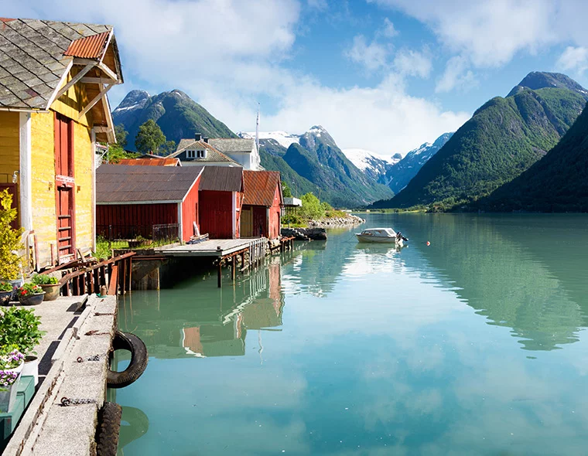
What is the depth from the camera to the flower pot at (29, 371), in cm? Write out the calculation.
Opposite edges: (35, 355), (35, 386)
Physical size parallel to the image plane ≈ 36.6 cm
Size in pixels = 386 − 355 = 31 px
Focal length ≈ 530 px
Depth = focal length × physical size / size in pixels = 530 × 36.6 / 31 = 625.7 cm
